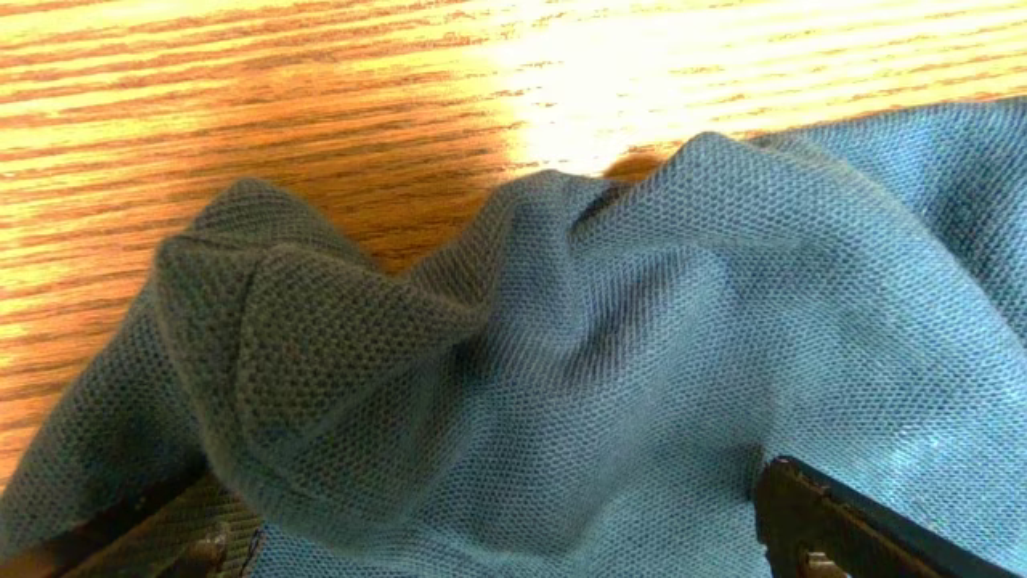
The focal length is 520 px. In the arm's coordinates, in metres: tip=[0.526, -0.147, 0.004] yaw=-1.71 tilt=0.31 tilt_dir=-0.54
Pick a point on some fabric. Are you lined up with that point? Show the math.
Fabric: at (498, 415)
Spot straight below the gripper: (510, 474)
Offset right in the image: about -0.003 m
Offset up in the image: about 0.016 m
Image right, in the arm's axes = (cos(yaw), sin(yaw)) = (cos(-1.71), sin(-1.71)) = (-0.139, -0.990)
Image up, in the arm's axes = (-sin(yaw), cos(yaw)) = (0.990, -0.139)
Move = offset right * image right + offset up * image up = -0.003 * (-0.139, -0.990) + 0.016 * (0.990, -0.139) = (0.016, 0.001) m
Target = tip + move = (0.526, -0.147) + (0.016, 0.001) = (0.542, -0.146) m
Length of the move = sqrt(0.016^2 + 0.001^2) = 0.016 m
Lined up (within 0.02 m)? 0.016 < 0.02, so yes
